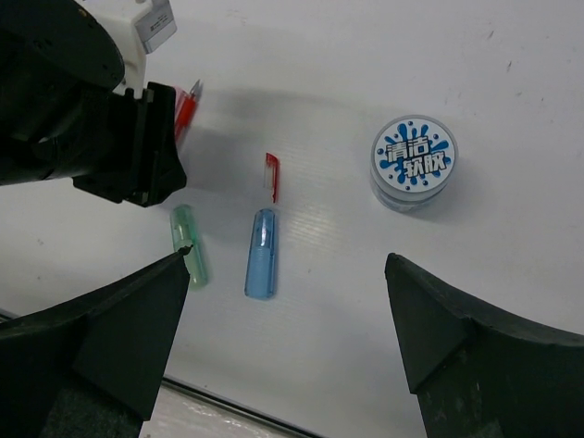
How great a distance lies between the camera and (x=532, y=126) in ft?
1.040

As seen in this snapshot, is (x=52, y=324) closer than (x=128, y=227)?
Yes

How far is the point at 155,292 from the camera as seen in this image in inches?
4.65

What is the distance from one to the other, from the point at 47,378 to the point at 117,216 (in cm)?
35.8

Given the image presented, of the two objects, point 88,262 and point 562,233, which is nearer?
point 562,233

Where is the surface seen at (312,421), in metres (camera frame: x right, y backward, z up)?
(0.018, -0.321, -0.180)

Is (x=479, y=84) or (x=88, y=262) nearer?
(x=479, y=84)

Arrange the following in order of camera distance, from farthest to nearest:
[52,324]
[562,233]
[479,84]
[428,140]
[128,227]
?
[128,227] > [479,84] > [562,233] > [428,140] > [52,324]

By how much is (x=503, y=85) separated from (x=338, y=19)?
17.7 centimetres

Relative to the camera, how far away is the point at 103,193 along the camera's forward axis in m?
0.296

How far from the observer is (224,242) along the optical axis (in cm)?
36.4

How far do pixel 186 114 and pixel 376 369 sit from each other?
315mm

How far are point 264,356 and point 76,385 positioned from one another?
277 millimetres

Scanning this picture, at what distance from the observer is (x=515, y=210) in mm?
310

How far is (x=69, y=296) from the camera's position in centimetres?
39.3

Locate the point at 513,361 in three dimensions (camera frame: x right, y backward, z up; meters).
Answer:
(0.037, -0.060, -0.024)

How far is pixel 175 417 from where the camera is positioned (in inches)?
13.55

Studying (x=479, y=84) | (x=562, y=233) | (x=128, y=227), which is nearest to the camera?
(x=562, y=233)

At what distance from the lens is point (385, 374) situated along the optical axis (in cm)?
31.3

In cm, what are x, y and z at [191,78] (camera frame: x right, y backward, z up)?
(-11.2, -40.2, 15.6)

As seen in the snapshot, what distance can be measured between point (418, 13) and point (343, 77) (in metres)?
0.098

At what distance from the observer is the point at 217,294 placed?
35.8cm

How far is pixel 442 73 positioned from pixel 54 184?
1.435 feet
